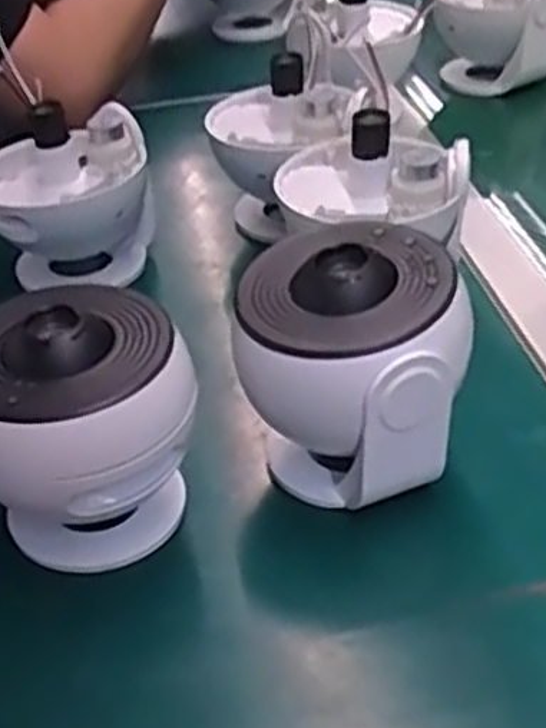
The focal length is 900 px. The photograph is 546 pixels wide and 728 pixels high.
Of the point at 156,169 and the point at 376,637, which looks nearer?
the point at 376,637

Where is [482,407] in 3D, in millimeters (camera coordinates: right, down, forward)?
(121, 27, 528)

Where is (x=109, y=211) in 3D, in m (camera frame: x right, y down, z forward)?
(-0.109, -0.098, 0.624)

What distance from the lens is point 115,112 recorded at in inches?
24.83

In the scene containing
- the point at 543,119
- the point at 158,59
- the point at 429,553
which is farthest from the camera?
the point at 158,59

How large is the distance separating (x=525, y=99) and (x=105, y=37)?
1.325ft

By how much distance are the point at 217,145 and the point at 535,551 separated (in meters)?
0.387

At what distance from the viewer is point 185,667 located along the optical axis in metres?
0.386

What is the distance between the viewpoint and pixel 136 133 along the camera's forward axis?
63.9 cm

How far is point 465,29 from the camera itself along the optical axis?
88.0 centimetres

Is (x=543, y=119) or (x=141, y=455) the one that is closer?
(x=141, y=455)

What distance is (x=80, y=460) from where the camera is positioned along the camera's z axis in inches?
15.02

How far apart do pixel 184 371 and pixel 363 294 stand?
0.090 m

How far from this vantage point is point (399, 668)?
0.381 metres

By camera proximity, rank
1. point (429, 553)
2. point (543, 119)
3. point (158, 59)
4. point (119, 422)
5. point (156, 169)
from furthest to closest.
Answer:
point (158, 59) > point (543, 119) > point (156, 169) > point (429, 553) > point (119, 422)

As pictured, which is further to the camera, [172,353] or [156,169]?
[156,169]

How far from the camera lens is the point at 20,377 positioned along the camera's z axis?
1.282 ft

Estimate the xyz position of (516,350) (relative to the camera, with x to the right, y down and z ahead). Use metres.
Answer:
(0.150, -0.006, 0.569)

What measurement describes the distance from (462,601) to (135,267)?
1.244 ft

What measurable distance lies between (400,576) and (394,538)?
26 millimetres

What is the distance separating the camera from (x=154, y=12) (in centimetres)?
93.3

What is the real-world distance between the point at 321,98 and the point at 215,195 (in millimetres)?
243

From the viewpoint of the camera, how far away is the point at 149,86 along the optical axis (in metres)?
1.075
